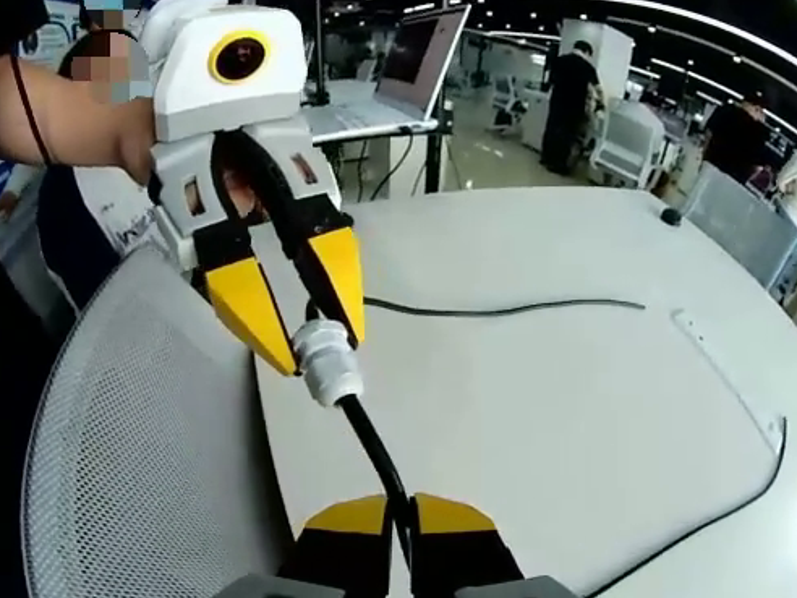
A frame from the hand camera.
> In this image, is the gland at pixel (326, 367) narrower than 3.3 centimetres?
(A) Yes
(B) No
A
